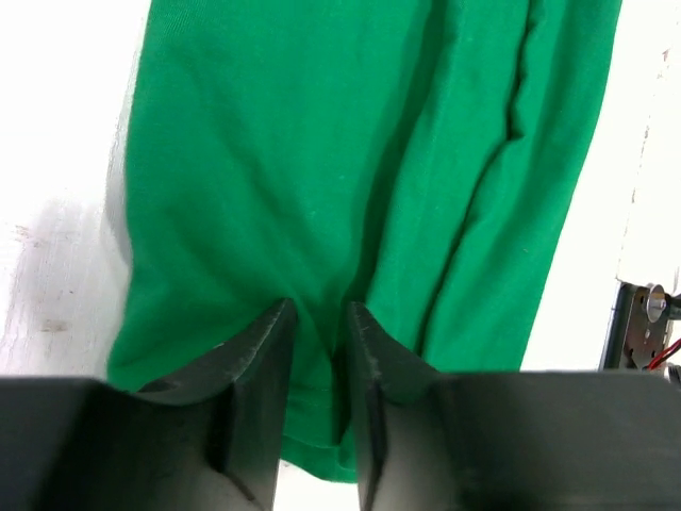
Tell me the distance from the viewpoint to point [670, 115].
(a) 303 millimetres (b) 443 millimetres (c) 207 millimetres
(a) 303 millimetres
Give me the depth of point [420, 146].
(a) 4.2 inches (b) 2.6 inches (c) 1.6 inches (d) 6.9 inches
(d) 6.9 inches
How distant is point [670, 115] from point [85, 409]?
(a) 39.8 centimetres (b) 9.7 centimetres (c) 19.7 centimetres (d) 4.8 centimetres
(a) 39.8 centimetres
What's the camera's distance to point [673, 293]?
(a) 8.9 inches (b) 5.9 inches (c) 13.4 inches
(c) 13.4 inches
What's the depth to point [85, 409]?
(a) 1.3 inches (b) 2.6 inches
(a) 1.3 inches
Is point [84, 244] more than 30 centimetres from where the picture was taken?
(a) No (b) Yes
(a) No
